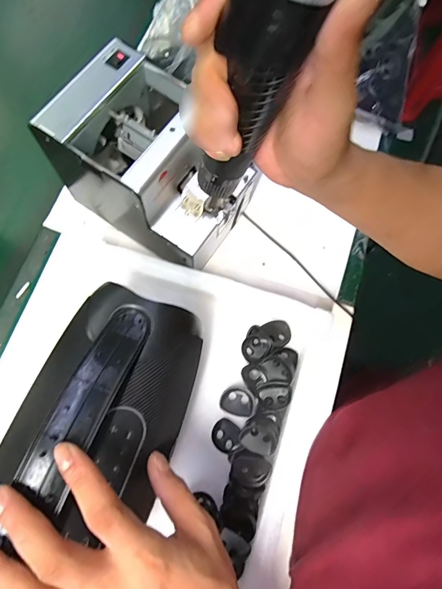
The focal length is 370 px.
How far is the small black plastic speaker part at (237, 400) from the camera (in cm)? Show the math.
Endpoints: (219, 402), (254, 402)
True size: about 3.7 cm
Size in the image = 254 - 219 = 35 px
Distance from the camera = focal length * true size / size in the image = 370 * 3.7 / 35 = 39.1 cm
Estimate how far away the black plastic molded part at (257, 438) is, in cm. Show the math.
Endpoints: (262, 414), (262, 456)
True size: about 4.2 cm
Size in the image = 456 - 414 = 42 px
Distance from the camera = focal length * true size / size in the image = 370 * 4.2 / 42 = 37.0 cm
